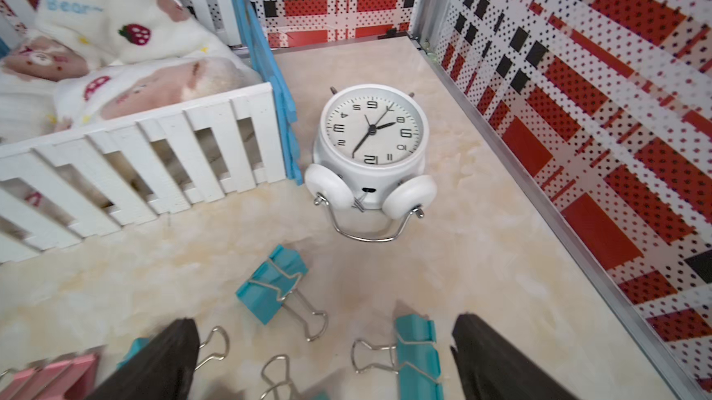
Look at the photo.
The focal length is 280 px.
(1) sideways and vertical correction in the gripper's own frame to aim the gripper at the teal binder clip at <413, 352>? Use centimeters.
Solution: right 6 cm, down 10 cm
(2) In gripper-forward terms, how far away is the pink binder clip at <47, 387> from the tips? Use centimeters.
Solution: 4 cm
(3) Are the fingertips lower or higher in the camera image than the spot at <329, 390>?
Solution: higher
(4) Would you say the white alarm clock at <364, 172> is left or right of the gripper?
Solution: right
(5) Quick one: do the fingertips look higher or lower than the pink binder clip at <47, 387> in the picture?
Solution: higher
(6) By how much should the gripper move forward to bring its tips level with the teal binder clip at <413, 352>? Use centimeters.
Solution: 6 cm
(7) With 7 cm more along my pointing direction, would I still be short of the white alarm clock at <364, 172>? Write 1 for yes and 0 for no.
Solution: 1
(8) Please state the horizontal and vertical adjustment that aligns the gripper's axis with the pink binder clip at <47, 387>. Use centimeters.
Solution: left 17 cm, down 10 cm
